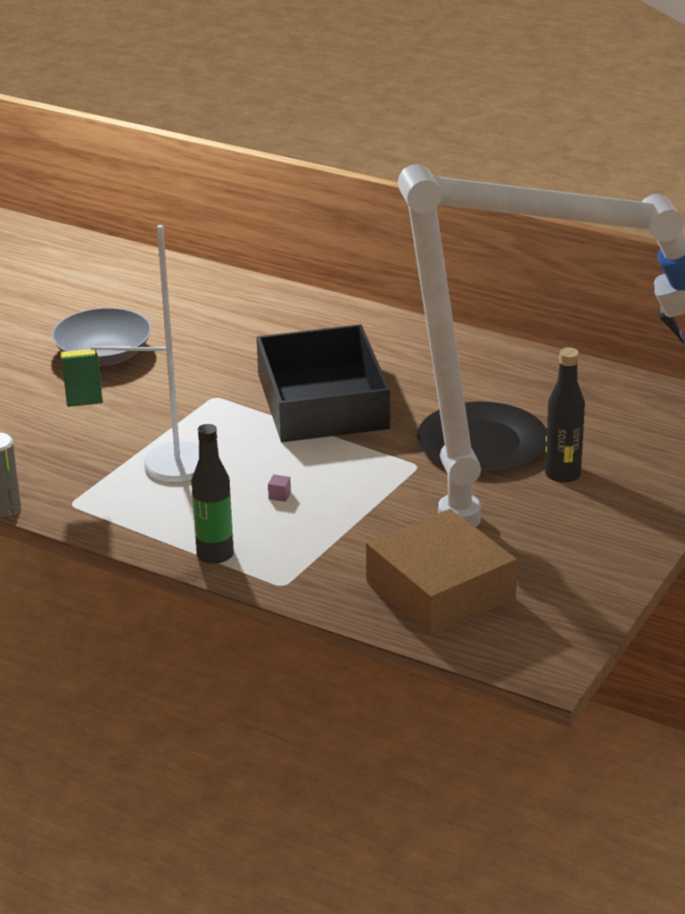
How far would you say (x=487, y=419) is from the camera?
347.2cm

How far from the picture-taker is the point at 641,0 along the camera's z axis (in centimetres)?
743.6

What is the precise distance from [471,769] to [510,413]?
810 millimetres

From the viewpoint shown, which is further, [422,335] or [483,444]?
[422,335]

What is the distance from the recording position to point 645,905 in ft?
11.792

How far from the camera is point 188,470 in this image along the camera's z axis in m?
3.337

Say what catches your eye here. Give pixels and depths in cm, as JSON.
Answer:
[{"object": "bottle", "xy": [211, 501], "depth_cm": 307.4}, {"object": "cube", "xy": [279, 487], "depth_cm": 326.7}]

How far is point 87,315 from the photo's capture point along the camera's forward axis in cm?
374.0

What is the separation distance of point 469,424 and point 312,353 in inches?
13.42

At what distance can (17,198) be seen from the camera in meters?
4.189

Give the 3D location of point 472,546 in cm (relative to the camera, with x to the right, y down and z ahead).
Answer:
(19.7, 13.6, 303.7)

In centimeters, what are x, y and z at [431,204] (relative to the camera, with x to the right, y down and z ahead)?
(12.8, -36.2, 287.7)

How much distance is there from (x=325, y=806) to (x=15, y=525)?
3.118 ft

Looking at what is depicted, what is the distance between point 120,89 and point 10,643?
303.1 cm

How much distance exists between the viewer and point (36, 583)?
444.6 centimetres

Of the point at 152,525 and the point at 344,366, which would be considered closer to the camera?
the point at 152,525

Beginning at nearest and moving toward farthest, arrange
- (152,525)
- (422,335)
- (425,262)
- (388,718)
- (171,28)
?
1. (425,262)
2. (152,525)
3. (422,335)
4. (388,718)
5. (171,28)

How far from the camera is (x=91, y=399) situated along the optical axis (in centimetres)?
328.0
